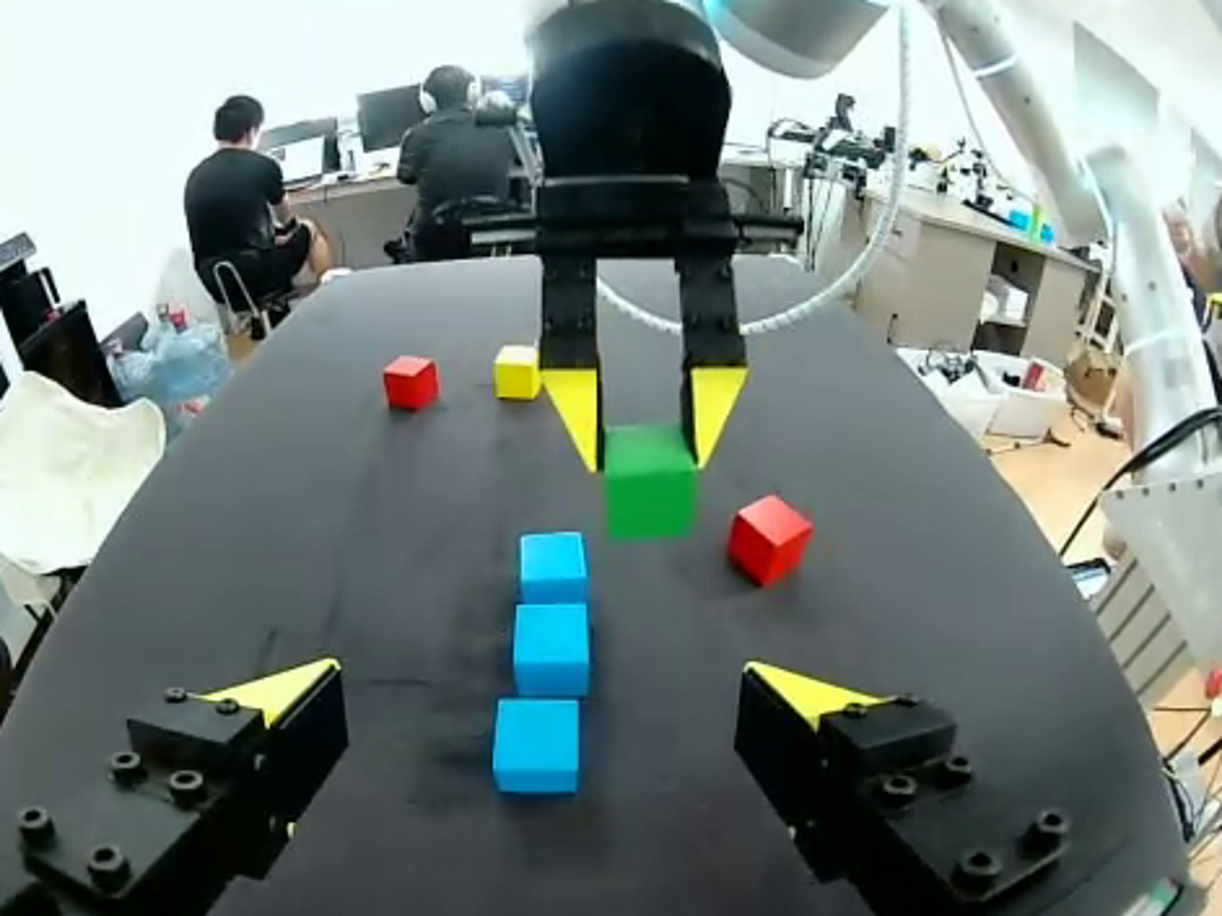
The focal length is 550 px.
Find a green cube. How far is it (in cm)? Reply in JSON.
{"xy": [649, 460], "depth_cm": 18.3}
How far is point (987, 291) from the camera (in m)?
1.524
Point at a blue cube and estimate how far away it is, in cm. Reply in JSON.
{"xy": [540, 733], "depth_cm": 18.3}
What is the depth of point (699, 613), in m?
0.255
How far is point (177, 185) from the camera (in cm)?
202.1
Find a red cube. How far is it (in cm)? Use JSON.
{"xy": [769, 535], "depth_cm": 25.1}
